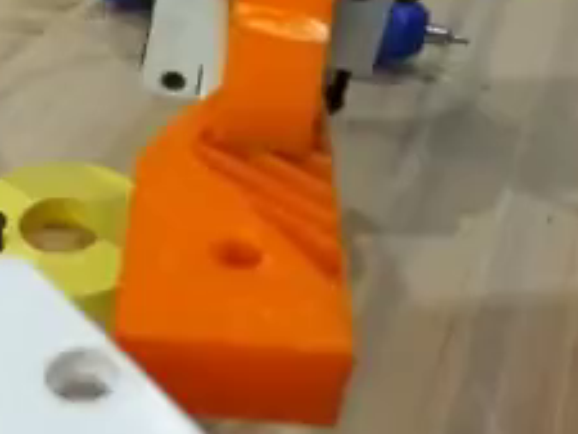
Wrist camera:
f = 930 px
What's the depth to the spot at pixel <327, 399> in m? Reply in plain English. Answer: The spot at pixel <327, 399> appears at a camera distance of 0.155 metres.
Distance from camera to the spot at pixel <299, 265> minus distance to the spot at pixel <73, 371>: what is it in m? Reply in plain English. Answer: From the viewpoint, the spot at pixel <299, 265> is farther than the spot at pixel <73, 371> by approximately 0.028 metres.
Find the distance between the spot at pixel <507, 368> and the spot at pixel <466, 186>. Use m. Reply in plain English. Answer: The vector from the spot at pixel <507, 368> to the spot at pixel <466, 186> has a length of 0.119 metres.
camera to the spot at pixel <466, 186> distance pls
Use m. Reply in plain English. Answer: The camera is separated from the spot at pixel <466, 186> by 0.483 metres.
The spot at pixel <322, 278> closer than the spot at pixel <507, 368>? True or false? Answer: True.
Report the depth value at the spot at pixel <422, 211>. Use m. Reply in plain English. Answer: From the lens, the spot at pixel <422, 211> is about 0.462 metres away.
